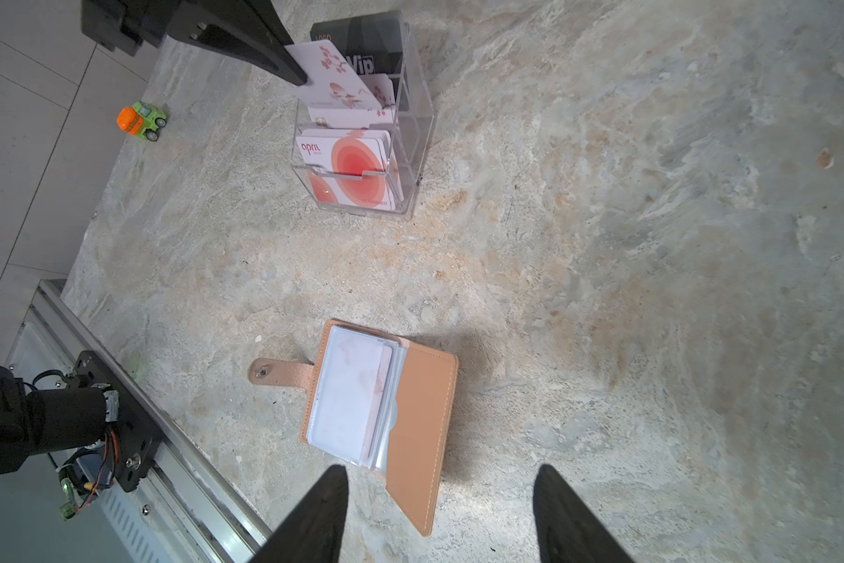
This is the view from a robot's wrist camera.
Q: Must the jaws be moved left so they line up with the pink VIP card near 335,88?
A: yes
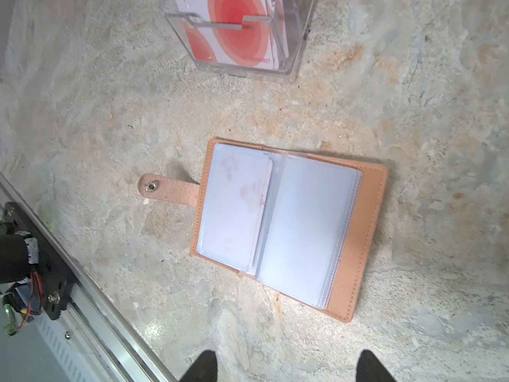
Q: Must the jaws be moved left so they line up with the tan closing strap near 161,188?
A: yes
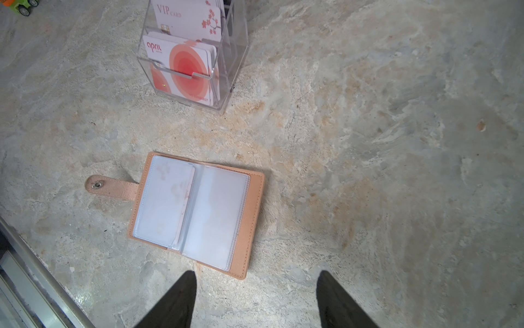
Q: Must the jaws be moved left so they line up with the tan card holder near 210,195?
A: yes
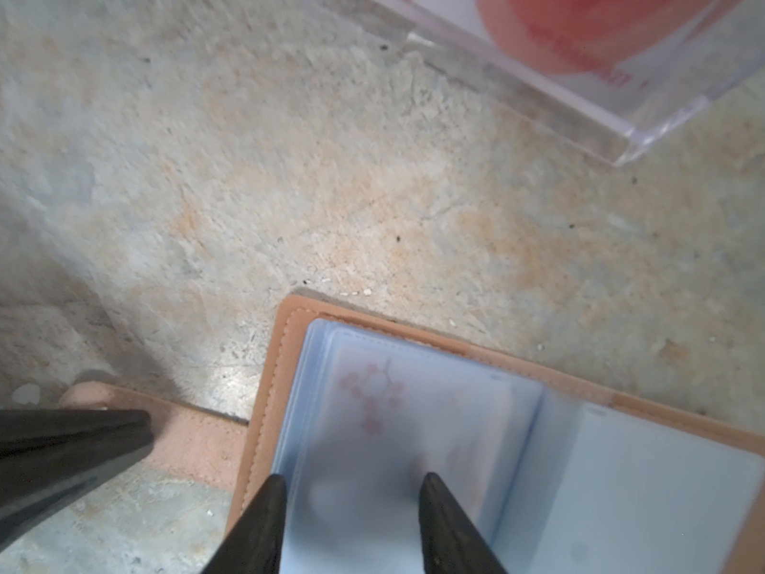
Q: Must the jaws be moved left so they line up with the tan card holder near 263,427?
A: yes
